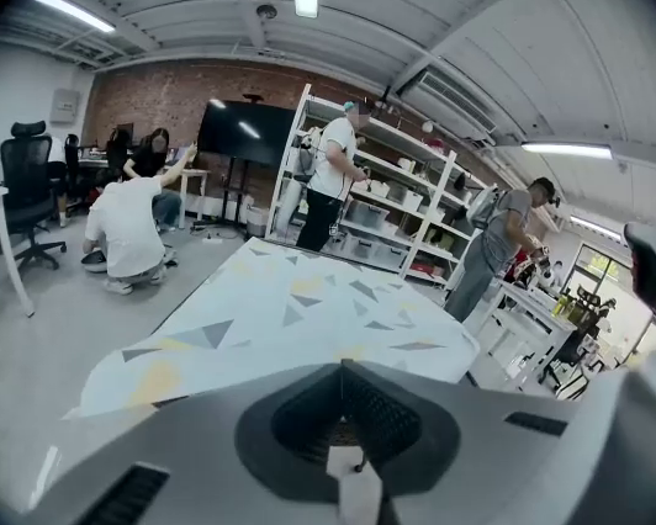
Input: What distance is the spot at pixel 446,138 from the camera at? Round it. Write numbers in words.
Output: eight feet
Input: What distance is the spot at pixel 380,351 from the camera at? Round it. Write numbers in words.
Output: one foot
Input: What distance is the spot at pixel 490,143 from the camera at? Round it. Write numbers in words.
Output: seven feet
